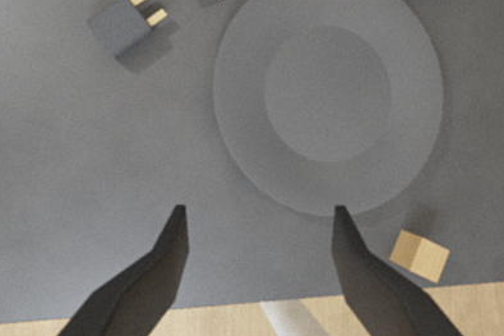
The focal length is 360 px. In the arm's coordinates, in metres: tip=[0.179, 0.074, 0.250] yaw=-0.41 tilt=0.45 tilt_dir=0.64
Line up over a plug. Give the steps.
Plug: at (122, 25)
Spot straight below the gripper: (210, 181)
Offset right in the image ≈ -0.079 m
Offset up in the image ≈ 0.138 m
Image right, in the arm's axes = (cos(yaw), sin(yaw)) = (cos(-0.41), sin(-0.41)) = (0.917, -0.399)
Image up, in the arm's axes = (-sin(yaw), cos(yaw)) = (0.399, 0.917)
Move = offset right × image right + offset up × image up = -0.079 × (0.917, -0.399) + 0.138 × (0.399, 0.917) = (-0.017, 0.158) m
New position = tip + move = (0.179, 0.074) + (-0.017, 0.158) = (0.162, 0.232) m
Distance to move = √((-0.017)² + 0.158²) = 0.159 m
Lined up to begin with (within 0.02 m)? 0.159 ≥ 0.02, so no
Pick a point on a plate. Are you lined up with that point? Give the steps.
Plate: at (328, 91)
Spot straight below the gripper: (210, 181)
Offset right in the image ≈ 0.120 m
Offset up in the image ≈ 0.090 m
Image right, in the arm's axes = (cos(yaw), sin(yaw)) = (cos(-0.41), sin(-0.41)) = (0.917, -0.399)
Image up, in the arm's axes = (-sin(yaw), cos(yaw)) = (0.399, 0.917)
Move = offset right × image right + offset up × image up = 0.120 × (0.917, -0.399) + 0.090 × (0.399, 0.917) = (0.146, 0.035) m
New position = tip + move = (0.179, 0.074) + (0.146, 0.035) = (0.325, 0.109) m
Distance to move = √(0.146² + 0.035²) = 0.150 m
Lined up (within 0.02 m)? 0.150 ≥ 0.02, so no
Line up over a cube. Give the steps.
Cube: at (419, 256)
Spot straight below the gripper: (210, 181)
Offset right in the image ≈ 0.202 m
Offset up in the image ≈ -0.074 m
Image right, in the arm's axes = (cos(yaw), sin(yaw)) = (cos(-0.41), sin(-0.41)) = (0.917, -0.399)
Image up, in the arm's axes = (-sin(yaw), cos(yaw)) = (0.399, 0.917)
Move = offset right × image right + offset up × image up = 0.202 × (0.917, -0.399) + (-0.074) × (0.399, 0.917) = (0.156, -0.148) m
New position = tip + move = (0.179, 0.074) + (0.156, -0.148) = (0.335, -0.074) m
Distance to move = √(0.156² + (-0.148)²) = 0.215 m
Lined up to begin with (within 0.02 m)? 0.215 ≥ 0.02, so no
